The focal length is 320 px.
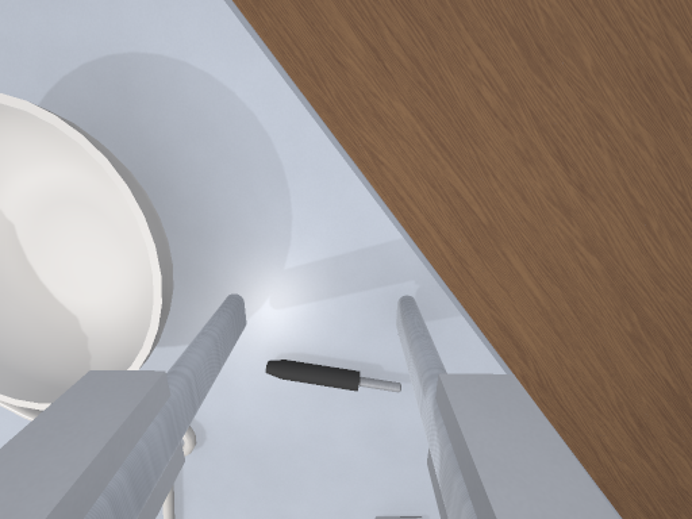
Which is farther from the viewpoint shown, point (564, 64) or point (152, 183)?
point (564, 64)

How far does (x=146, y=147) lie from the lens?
12.8 cm

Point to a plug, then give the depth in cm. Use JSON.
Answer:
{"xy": [326, 376], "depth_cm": 13.4}

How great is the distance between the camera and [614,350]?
101.2 cm

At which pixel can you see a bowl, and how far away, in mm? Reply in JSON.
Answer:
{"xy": [73, 258], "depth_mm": 137}

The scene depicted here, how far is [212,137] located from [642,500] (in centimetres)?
173.9

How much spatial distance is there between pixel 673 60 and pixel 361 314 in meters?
1.227

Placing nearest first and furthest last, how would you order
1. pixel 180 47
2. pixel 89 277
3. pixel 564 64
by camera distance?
pixel 180 47 → pixel 89 277 → pixel 564 64

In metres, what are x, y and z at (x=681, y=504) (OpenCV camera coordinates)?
(1.178, 0.860, 1.109)

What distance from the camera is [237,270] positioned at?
0.136m

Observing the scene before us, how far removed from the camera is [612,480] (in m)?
1.114

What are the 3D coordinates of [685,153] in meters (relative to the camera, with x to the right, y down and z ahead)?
(0.937, -0.293, 0.872)

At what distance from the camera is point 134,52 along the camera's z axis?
0.120m

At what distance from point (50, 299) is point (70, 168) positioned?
62 millimetres

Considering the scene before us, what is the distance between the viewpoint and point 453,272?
100.8 centimetres

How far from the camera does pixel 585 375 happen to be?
3.410ft

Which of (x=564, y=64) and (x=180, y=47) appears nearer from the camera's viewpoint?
(x=180, y=47)

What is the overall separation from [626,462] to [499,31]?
1451mm

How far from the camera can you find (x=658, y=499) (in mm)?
1113
